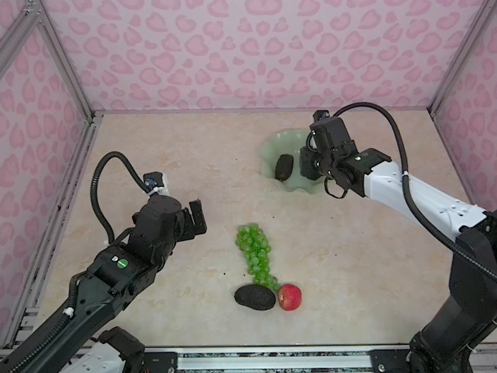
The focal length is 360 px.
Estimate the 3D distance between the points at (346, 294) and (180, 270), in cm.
40.0
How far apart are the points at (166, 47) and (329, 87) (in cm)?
53.7
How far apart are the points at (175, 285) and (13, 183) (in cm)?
47.5
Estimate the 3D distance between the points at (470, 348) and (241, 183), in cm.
63.2
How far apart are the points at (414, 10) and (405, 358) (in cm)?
85.4
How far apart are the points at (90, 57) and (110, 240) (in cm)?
69.5
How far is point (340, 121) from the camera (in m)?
0.69
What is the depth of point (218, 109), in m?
1.27
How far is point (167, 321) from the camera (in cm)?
82.5
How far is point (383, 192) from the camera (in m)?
0.60
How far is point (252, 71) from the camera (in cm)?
115.7
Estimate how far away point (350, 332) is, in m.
0.81
